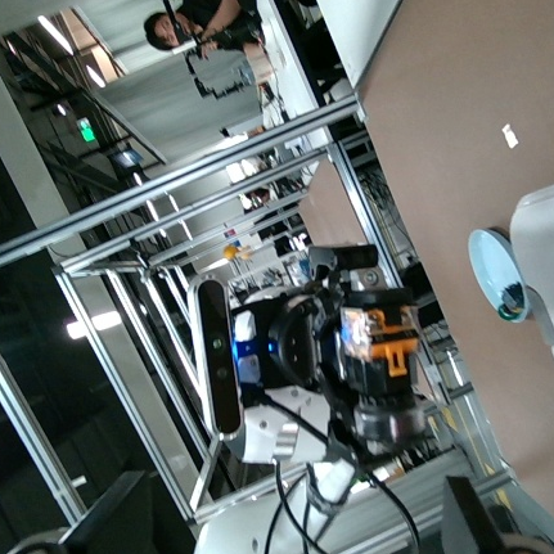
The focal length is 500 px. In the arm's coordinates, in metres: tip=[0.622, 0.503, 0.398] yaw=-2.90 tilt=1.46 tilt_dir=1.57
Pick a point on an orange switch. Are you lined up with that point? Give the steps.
Orange switch: pixel (377, 355)
Where the gripper would land if it went straight down: right of the image
Offset right in the image: about -0.028 m
Offset up in the image: about -0.110 m
Image right, in the arm's axes = (cos(yaw), sin(yaw)) = (cos(-2.90), sin(-2.90)) = (-0.971, -0.239)
Image up, in the arm's axes = (-sin(yaw), cos(yaw)) = (0.239, -0.971)
Move = offset right * image right + offset up * image up = -0.028 * (-0.971, -0.239) + (-0.110) * (0.239, -0.971) = (0.001, 0.114) m
New position = tip + move = (0.622, 0.503) + (0.001, 0.114) = (0.623, 0.617) m
Length of the move = sqrt(0.001^2 + 0.114^2) = 0.114 m
Lined up (within 0.02 m)? 0.114 >= 0.02, so no
